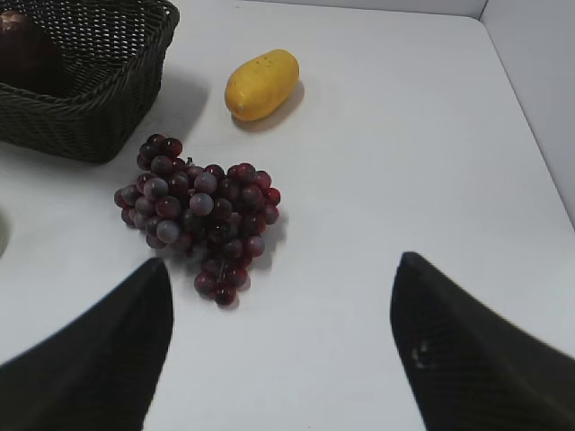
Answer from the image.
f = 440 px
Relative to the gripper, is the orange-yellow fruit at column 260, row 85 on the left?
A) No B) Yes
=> B
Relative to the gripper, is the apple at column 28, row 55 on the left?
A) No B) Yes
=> B
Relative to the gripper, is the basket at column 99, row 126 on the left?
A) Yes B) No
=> A
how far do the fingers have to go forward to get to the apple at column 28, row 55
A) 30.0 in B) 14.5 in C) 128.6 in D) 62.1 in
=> B
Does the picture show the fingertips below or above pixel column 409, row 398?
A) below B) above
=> B
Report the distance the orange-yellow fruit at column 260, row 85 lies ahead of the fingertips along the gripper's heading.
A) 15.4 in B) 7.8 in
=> A
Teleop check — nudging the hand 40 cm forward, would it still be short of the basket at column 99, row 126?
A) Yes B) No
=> B
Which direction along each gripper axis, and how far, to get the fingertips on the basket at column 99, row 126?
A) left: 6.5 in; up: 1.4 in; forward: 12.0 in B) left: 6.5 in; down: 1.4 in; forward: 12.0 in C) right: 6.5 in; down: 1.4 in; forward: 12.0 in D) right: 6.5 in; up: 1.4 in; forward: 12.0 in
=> B
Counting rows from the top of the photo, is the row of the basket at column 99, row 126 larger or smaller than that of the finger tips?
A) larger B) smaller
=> B
